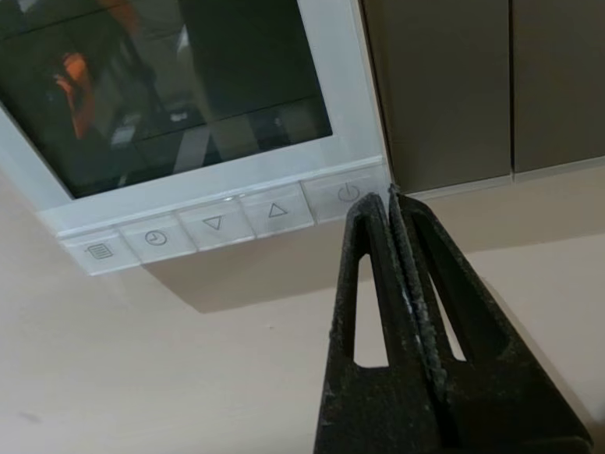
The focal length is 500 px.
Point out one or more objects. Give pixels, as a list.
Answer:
- power button (348, 193)

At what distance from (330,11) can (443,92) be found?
29mm

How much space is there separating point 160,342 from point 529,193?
13.5cm

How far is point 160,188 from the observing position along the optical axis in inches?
4.64

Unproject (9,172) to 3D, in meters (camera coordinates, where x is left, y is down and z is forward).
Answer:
(0.065, -0.012, 0.113)

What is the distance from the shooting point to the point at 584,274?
168mm

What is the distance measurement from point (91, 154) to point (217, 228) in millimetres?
33

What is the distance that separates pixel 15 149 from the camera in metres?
0.110

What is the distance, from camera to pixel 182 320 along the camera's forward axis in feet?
0.581

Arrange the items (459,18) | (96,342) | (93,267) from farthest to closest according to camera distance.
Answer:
1. (96,342)
2. (93,267)
3. (459,18)

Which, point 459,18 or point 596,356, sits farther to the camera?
point 596,356

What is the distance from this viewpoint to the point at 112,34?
0.095 meters

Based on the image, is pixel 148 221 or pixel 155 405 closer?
pixel 148 221

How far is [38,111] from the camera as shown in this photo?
4.12 inches

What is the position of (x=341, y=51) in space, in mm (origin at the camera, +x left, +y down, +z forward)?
(-8, -34, 97)

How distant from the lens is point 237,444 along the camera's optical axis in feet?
0.799

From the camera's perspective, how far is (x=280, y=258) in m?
0.158
